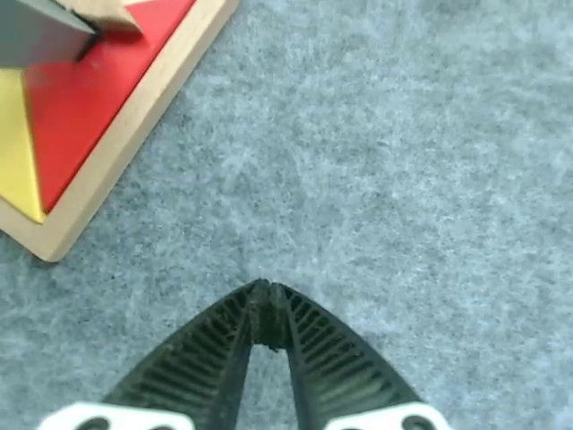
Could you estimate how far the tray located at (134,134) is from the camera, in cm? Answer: 14.3 centimeters
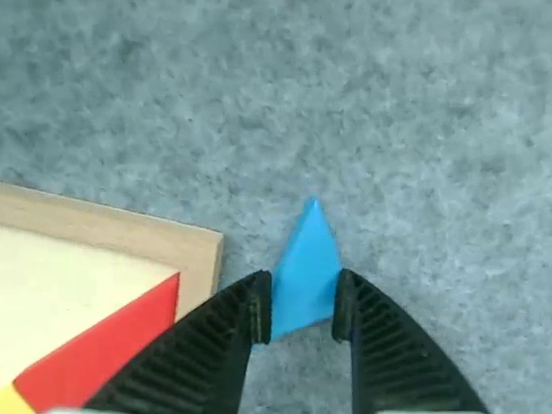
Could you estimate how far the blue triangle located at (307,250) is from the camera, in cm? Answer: 12.0 centimeters
